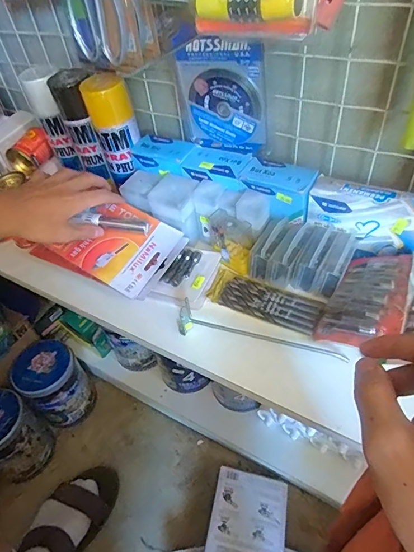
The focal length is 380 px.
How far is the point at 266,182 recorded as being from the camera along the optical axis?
503 mm

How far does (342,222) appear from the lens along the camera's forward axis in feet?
1.600

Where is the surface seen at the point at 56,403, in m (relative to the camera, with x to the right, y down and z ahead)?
(-0.288, 0.243, 0.728)

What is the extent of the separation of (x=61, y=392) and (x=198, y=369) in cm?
37.7

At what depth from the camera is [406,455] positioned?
175 mm

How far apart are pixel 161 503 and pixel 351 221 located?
1.938 ft

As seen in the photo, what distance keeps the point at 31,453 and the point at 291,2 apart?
80.1 centimetres

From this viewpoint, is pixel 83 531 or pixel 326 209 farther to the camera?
pixel 83 531

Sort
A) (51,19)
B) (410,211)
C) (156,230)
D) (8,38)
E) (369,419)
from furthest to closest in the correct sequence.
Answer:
(8,38), (51,19), (156,230), (410,211), (369,419)

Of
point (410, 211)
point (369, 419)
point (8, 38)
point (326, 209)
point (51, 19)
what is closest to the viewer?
point (369, 419)

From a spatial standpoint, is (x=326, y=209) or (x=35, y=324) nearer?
(x=326, y=209)

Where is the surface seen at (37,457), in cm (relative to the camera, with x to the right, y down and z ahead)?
(-32.6, 34.7, 73.1)

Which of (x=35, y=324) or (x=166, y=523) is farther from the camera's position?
(x=35, y=324)

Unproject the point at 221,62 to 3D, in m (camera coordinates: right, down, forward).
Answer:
(0.018, -0.264, 0.473)

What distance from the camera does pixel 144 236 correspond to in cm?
54.4

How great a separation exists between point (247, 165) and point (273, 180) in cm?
4.5

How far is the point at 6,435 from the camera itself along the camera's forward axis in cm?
64.3

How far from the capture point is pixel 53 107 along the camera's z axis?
0.618 metres

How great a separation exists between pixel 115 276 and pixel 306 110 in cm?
33.7

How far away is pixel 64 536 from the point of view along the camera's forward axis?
0.641 m

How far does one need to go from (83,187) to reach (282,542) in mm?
612

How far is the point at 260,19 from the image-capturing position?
297 millimetres

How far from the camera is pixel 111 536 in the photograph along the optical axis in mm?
666
